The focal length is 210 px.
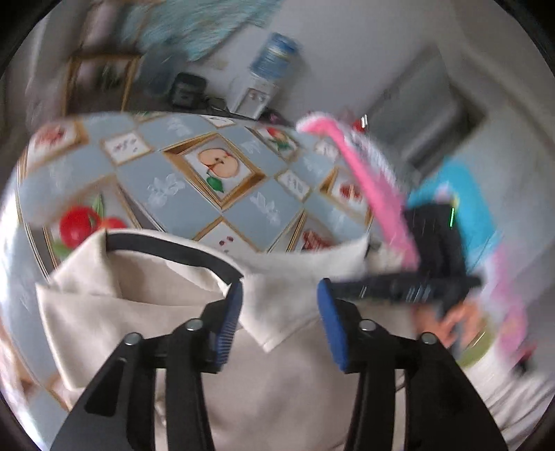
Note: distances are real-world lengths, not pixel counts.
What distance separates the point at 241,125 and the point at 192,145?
15.8 cm

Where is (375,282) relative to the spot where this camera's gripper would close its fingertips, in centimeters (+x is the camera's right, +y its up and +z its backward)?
(8.3, -0.7, -3.3)

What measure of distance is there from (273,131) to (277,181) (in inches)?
7.28

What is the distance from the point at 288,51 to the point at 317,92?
626 mm

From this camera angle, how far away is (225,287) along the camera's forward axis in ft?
0.60

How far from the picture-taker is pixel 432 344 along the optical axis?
0.200 feet

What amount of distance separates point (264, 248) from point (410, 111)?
2932 mm

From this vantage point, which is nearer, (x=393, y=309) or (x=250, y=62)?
(x=393, y=309)

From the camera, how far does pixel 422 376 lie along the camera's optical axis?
0.162ft

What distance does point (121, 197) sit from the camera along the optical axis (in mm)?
184

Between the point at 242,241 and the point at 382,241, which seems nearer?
the point at 242,241

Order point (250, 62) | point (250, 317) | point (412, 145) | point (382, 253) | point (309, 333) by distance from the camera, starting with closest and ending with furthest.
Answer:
point (250, 317)
point (309, 333)
point (382, 253)
point (250, 62)
point (412, 145)

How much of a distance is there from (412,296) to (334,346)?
11.2cm

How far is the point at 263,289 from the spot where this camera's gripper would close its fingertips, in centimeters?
6.2

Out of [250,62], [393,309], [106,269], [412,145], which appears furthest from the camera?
[412,145]

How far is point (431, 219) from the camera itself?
171 mm

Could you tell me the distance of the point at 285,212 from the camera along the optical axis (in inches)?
12.59

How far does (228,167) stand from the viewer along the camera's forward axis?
1.009 feet

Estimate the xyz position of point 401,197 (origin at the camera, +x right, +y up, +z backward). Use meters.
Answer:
(0.470, 0.136, -0.705)

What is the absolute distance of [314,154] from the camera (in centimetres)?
49.2

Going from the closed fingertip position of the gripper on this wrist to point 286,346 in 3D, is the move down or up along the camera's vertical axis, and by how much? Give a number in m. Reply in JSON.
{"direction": "down", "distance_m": 0.078}

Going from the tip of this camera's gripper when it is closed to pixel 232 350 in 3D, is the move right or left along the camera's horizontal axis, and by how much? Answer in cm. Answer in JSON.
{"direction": "left", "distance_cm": 4.0}

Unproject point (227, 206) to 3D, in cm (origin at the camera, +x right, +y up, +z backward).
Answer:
(-6.4, 3.4, -26.3)

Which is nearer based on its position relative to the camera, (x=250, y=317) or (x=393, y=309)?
(x=250, y=317)

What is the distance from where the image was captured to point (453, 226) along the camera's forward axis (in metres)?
0.16

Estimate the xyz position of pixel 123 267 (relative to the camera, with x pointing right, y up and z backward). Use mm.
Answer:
(-131, -29, -145)

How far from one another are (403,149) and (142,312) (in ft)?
11.69
